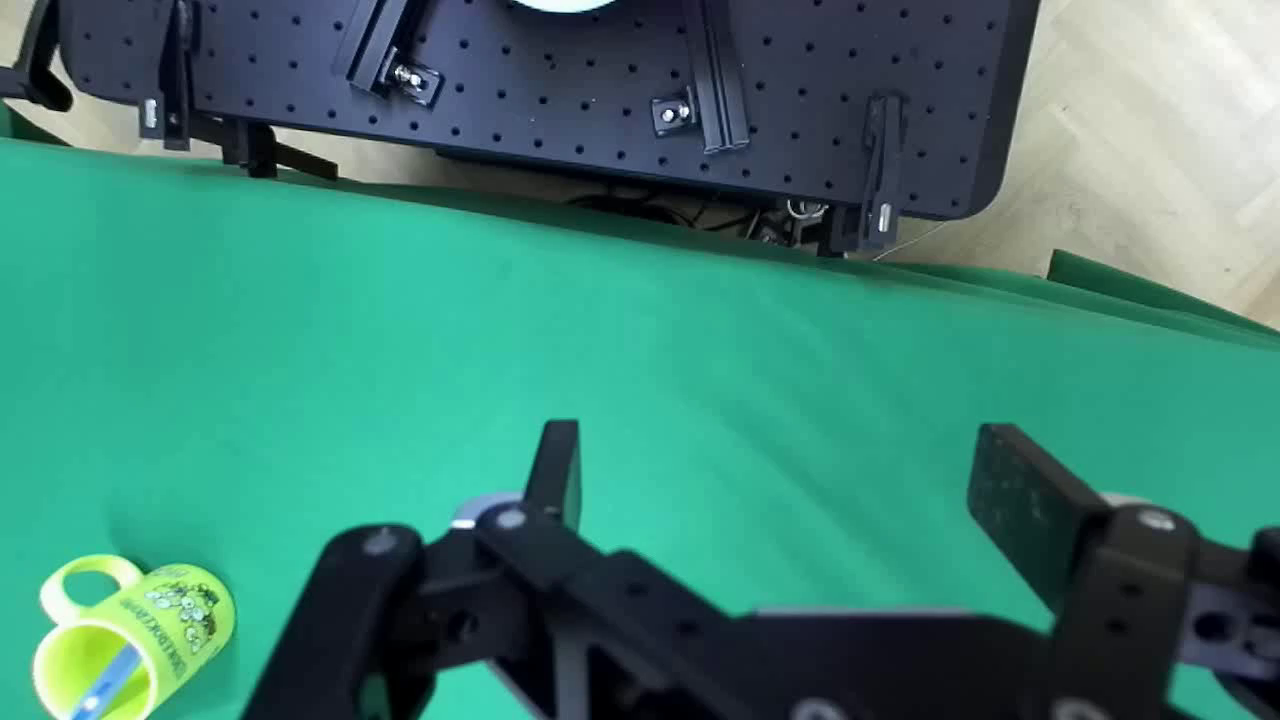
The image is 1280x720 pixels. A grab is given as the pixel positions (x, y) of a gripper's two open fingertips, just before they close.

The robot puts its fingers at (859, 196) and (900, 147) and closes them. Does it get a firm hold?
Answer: No

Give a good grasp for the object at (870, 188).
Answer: [[849, 176], [910, 168]]

